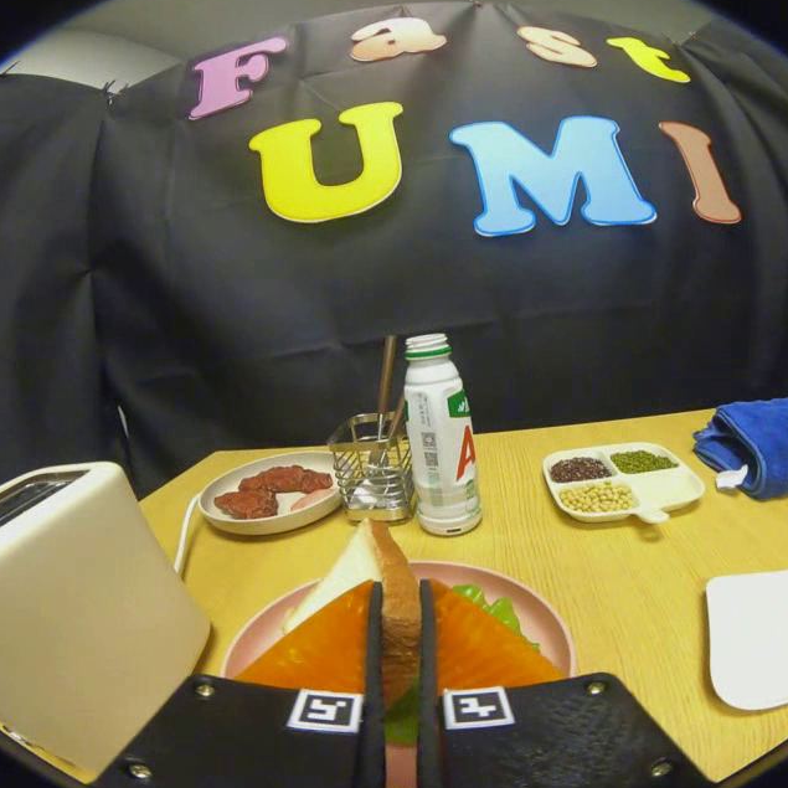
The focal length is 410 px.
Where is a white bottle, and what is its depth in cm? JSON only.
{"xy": [442, 441], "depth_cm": 34.4}
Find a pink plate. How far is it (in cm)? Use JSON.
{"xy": [544, 624], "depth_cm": 20.8}
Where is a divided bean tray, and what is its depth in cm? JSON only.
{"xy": [623, 480], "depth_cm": 37.3}
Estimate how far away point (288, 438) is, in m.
0.803
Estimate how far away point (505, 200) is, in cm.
62.1
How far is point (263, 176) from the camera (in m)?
0.654
